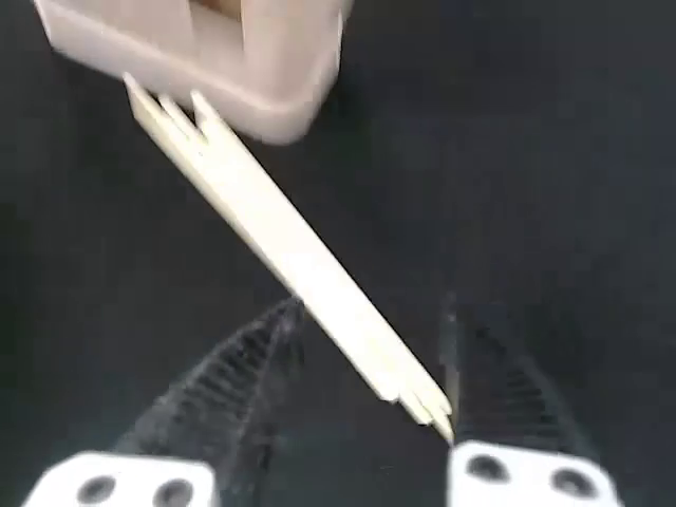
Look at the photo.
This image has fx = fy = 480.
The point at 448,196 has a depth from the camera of 24.5 cm.
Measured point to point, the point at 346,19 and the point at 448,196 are 10.8 cm apart.
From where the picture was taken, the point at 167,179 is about 22.3 cm away.
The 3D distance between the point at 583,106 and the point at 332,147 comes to 14.5 cm.
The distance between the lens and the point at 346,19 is 25.4 cm.
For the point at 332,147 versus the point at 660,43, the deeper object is the point at 660,43.
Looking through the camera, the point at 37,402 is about 19.8 cm away.
